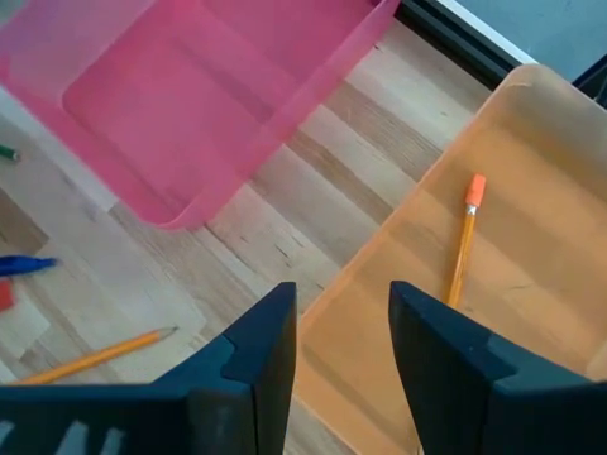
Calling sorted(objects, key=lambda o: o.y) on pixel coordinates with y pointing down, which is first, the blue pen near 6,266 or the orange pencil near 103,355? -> the blue pen
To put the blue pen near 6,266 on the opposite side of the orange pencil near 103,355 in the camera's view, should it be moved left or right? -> right
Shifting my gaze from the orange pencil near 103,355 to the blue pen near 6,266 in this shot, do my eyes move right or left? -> left
